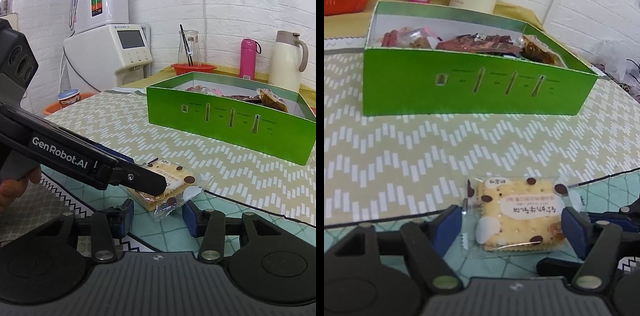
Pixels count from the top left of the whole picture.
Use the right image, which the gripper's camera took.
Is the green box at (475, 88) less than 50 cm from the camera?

Yes

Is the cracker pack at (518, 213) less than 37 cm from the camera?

Yes

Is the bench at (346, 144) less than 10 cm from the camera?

No

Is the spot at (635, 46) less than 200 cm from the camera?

Yes

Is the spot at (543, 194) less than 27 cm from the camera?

Yes

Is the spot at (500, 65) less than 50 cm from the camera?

Yes

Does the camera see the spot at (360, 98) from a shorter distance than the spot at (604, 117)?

Yes

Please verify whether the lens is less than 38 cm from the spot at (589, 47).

No

